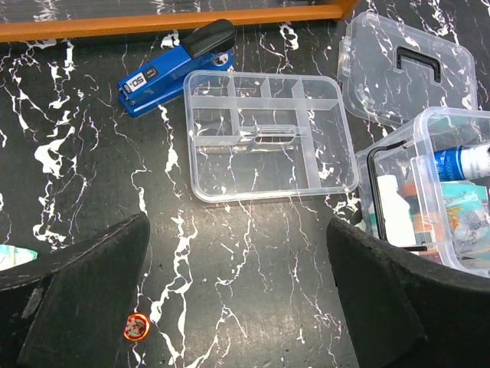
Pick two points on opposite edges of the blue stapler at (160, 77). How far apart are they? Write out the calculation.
Real span: about 14.7 cm
Edges: (119, 100), (234, 37)
Span in the image = sqrt((234 - 119)^2 + (100 - 37)^2) = 131 px
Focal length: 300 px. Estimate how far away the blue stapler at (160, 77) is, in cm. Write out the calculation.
Depth = focal length * real span / span in the image = 300 * 14.7 / 131 = 33.7 cm
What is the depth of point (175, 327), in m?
0.301
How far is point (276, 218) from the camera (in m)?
0.355
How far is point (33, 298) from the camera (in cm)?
6.8
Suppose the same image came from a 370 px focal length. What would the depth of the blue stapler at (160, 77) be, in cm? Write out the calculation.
Depth = focal length * real span / span in the image = 370 * 14.7 / 131 = 41.5 cm
